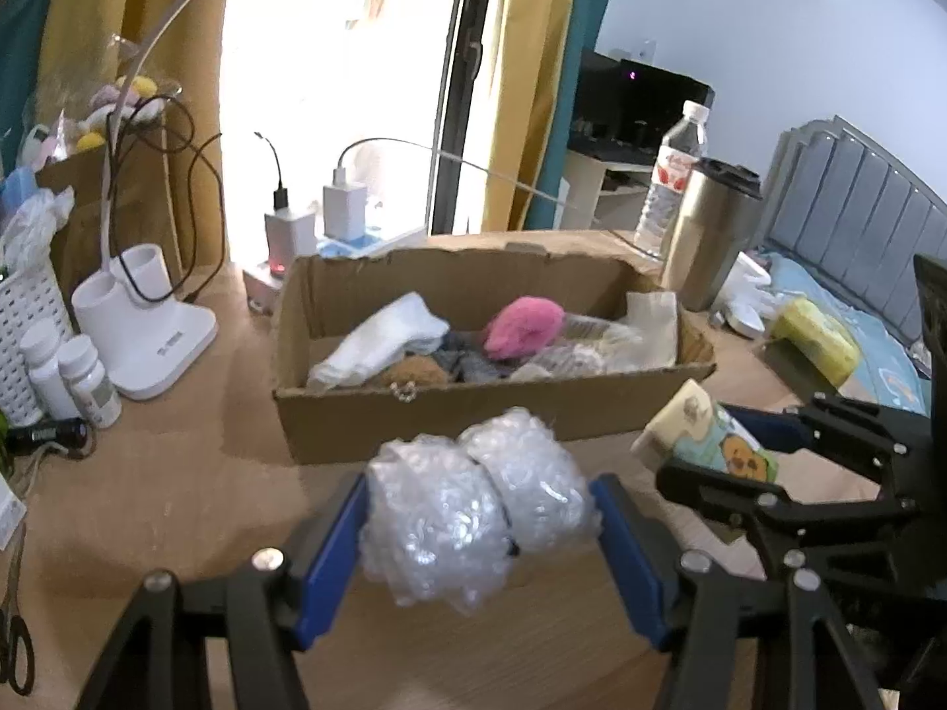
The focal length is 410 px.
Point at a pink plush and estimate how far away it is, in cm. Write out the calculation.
Position in the image: (527, 326)
Opposite edges: (485, 352), (558, 305)
Size in pixels = sqrt((558 - 485)**2 + (352 - 305)**2) = 87 px
True size ~ 5.3 cm
Depth = focal length * true size / size in pixels = 410 * 5.3 / 87 = 25.0 cm
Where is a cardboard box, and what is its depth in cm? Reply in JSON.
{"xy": [465, 287], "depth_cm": 28.7}
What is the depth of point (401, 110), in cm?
126.8
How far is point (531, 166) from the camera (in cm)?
95.9
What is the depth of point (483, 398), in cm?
18.7
